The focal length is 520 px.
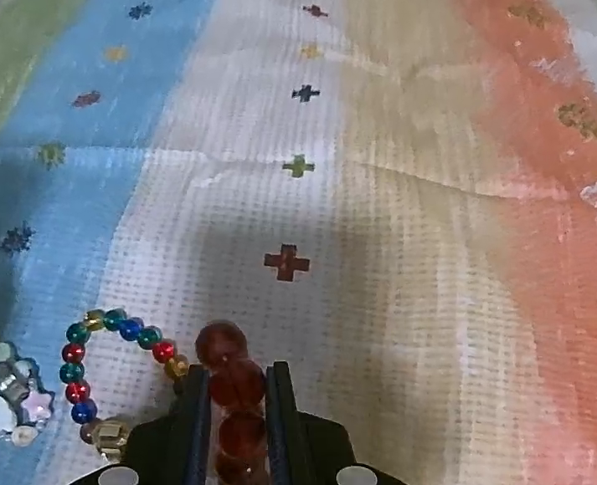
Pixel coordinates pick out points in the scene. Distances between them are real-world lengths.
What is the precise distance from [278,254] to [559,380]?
0.144m

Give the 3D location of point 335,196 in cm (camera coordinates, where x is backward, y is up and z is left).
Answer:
(-25.8, 2.3, -1.9)

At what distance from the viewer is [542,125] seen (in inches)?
11.94

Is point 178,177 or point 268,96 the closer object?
point 178,177

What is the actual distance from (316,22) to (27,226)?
249 mm

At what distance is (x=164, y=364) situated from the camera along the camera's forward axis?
0.206 metres

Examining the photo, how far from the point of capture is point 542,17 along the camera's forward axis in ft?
1.304

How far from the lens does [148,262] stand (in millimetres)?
235

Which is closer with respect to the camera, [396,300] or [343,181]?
[396,300]

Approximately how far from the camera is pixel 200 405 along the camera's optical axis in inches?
3.91

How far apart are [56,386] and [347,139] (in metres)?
0.196

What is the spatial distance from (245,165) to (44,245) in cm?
11.3

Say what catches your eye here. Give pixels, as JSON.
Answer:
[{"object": "red bead bracelet", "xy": [235, 384]}]

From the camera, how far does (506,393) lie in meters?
0.203

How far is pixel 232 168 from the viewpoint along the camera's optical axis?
0.268 m

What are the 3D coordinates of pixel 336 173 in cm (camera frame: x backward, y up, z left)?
(-26.7, 3.6, -2.0)

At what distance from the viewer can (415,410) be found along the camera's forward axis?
0.198m

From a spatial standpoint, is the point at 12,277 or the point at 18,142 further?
the point at 18,142
